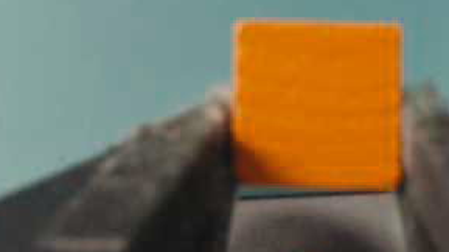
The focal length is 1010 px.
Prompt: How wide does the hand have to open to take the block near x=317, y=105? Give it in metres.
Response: 0.025

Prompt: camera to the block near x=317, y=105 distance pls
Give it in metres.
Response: 0.149

